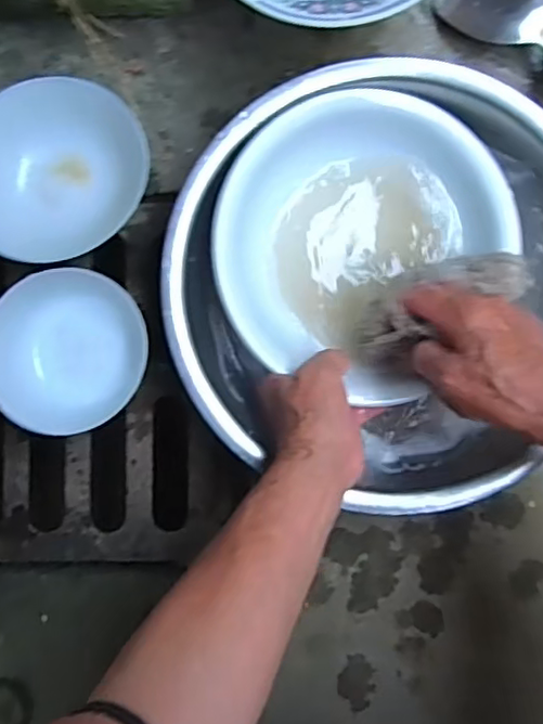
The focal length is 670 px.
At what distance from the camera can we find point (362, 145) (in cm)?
51.2

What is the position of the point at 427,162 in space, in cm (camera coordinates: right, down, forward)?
(12.3, -15.9, 51.4)

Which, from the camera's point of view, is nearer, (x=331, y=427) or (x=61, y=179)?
(x=331, y=427)

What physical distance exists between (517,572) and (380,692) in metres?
0.148

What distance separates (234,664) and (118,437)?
0.261 m

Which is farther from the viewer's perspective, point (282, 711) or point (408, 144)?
point (282, 711)

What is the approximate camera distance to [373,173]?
52.0 centimetres

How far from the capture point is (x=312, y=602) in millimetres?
578

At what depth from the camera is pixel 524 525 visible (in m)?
0.567

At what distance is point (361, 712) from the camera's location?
0.579 meters

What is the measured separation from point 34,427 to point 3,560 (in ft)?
0.463

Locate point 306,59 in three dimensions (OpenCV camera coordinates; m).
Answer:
(0.030, -0.263, 0.552)

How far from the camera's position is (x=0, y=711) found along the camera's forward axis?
0.588 meters

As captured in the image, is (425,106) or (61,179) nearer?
(425,106)

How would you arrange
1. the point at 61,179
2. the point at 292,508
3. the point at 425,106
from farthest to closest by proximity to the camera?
the point at 61,179 → the point at 425,106 → the point at 292,508

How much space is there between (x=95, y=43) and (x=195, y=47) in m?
0.086

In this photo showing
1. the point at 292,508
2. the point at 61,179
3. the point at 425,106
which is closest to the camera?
the point at 292,508

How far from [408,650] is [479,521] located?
120mm

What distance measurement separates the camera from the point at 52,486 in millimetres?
575

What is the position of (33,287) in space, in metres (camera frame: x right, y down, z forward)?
(-0.180, -0.058, 0.500)

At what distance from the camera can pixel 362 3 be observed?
439mm

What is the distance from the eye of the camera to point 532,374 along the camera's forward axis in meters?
0.386

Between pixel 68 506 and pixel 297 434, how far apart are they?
247 millimetres
